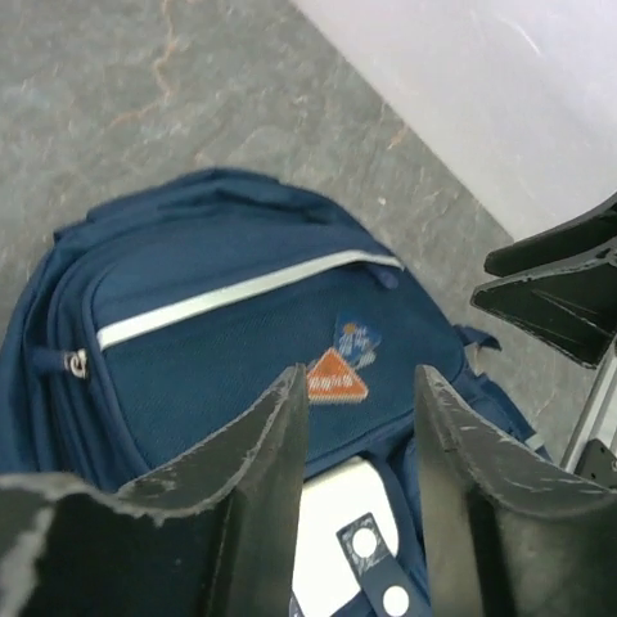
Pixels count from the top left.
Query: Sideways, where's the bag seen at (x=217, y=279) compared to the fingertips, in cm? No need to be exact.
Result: 9 cm left
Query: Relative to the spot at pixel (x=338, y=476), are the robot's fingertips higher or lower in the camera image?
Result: higher
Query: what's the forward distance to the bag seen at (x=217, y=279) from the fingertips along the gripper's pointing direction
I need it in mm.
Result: 141 mm
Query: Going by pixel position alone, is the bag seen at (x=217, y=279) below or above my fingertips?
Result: above
